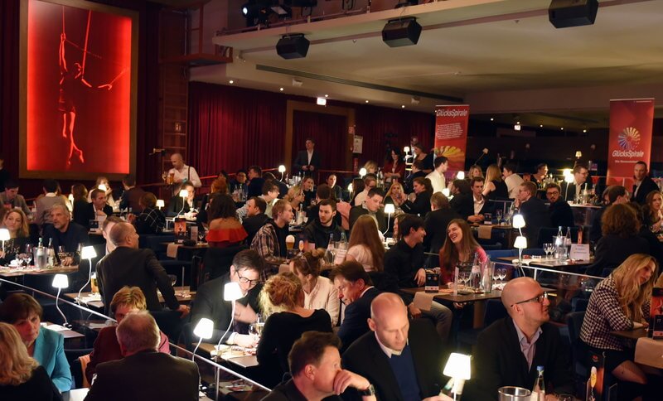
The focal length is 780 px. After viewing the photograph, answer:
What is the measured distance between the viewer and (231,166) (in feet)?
59.7

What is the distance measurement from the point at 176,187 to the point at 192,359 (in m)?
9.35

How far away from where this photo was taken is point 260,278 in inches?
209

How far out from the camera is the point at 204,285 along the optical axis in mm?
5027

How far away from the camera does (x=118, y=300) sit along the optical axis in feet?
14.7

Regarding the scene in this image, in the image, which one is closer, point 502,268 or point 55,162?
point 502,268

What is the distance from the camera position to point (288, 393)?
2885 mm

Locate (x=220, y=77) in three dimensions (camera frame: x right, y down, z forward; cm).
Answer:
(-229, -254, 1612)

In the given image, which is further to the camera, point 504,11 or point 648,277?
point 504,11

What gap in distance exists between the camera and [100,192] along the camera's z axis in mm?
10539

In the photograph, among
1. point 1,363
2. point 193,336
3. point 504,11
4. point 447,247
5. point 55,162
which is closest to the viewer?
point 1,363

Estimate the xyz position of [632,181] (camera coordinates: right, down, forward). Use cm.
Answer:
(506, -31, 1311)

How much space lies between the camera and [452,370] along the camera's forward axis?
3.32m

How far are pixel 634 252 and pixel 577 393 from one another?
2157 millimetres

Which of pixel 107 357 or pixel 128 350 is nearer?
pixel 128 350

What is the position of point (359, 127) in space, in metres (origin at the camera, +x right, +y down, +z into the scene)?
(0.75, -1.98, 21.06)

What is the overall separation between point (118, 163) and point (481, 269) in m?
11.2

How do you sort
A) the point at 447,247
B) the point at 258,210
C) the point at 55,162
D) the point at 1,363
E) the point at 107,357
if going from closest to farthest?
the point at 1,363
the point at 107,357
the point at 447,247
the point at 258,210
the point at 55,162

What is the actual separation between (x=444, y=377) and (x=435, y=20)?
25.1ft

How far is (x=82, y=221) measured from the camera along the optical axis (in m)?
10.1

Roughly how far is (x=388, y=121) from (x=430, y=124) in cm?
197

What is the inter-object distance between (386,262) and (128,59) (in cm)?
1107

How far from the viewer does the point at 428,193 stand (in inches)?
399
